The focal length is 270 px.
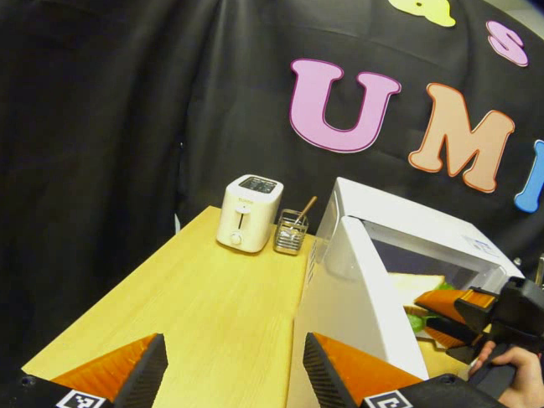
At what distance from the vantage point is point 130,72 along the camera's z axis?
504mm

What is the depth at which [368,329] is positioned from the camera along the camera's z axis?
0.182 metres

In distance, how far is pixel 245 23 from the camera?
716 millimetres

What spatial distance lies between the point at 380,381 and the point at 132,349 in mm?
118

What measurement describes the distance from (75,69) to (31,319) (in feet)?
2.079

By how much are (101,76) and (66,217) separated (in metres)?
0.364

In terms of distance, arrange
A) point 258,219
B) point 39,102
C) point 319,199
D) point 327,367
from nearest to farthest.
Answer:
point 327,367 → point 39,102 → point 258,219 → point 319,199

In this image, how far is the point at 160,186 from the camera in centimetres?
78.9

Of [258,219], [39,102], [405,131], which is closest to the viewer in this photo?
[39,102]

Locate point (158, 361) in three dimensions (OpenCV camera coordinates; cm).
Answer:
(-5.6, 9.2, 10.6)

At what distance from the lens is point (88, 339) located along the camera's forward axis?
275mm

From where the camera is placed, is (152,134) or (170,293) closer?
(170,293)

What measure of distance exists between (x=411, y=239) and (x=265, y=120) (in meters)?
0.611

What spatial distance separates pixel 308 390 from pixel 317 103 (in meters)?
0.794

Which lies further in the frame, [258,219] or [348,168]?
[348,168]

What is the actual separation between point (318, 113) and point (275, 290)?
58.5 cm

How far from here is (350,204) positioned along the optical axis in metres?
0.444

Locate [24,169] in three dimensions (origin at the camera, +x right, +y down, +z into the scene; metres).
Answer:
(-0.446, -0.085, 0.332)

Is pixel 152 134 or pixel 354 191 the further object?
pixel 152 134

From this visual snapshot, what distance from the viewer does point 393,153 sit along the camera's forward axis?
0.731 metres

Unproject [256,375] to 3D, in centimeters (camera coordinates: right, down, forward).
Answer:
(-1.4, 28.4, 31.7)

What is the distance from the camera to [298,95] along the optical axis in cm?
76.9

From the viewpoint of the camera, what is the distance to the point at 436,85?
615 mm
